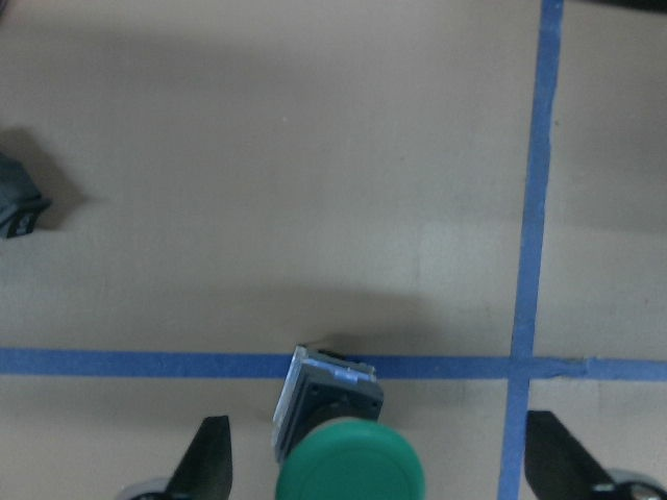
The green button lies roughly 23 mm from the fingertips.
